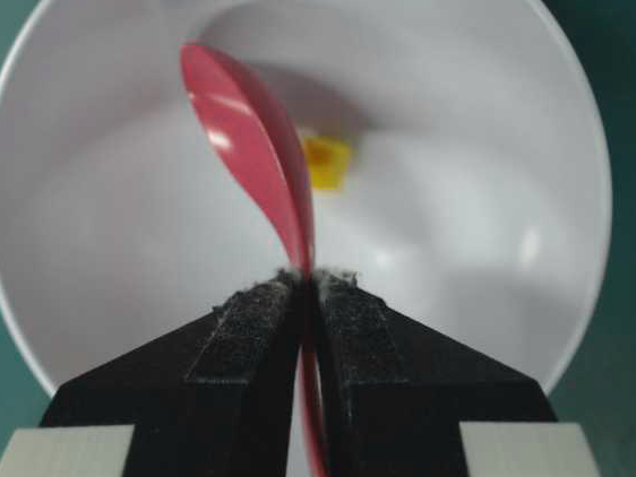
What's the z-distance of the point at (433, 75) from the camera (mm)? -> About 210 mm.
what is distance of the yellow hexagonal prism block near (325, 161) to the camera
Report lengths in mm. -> Estimated at 220 mm.
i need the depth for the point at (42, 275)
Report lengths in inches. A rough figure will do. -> Roughly 8 in from the viewpoint.
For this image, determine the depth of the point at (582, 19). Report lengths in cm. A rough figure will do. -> I'd say 22 cm.
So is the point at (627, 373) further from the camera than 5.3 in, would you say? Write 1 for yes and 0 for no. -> 1
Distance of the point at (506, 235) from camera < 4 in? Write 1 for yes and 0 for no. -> 0
